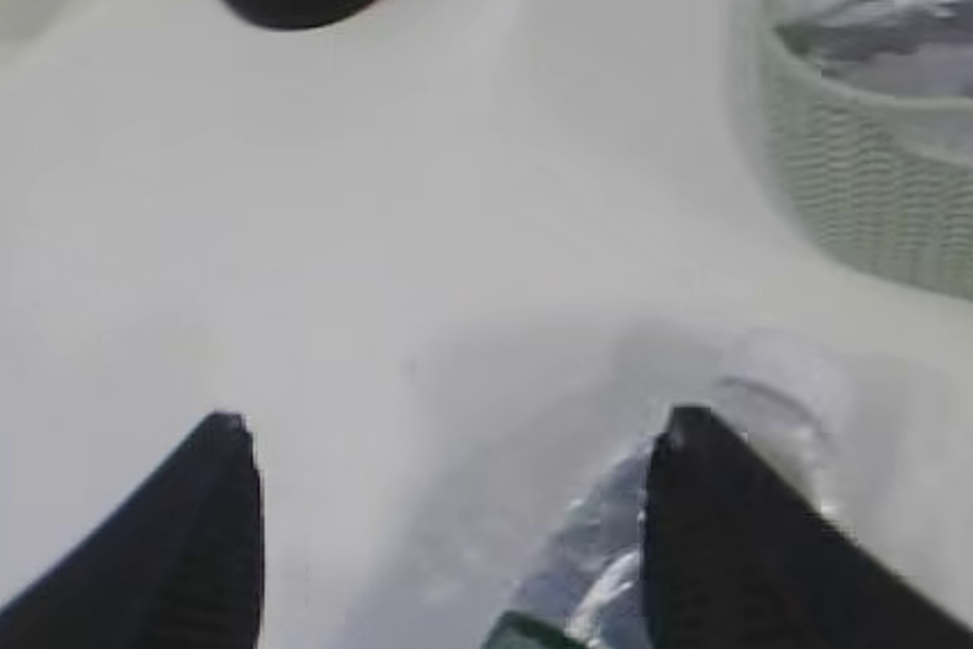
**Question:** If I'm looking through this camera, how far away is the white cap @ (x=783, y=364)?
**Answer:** 27.2 centimeters

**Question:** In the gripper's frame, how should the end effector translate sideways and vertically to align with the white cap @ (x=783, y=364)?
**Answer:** right by 8.3 centimeters; down by 7.4 centimeters

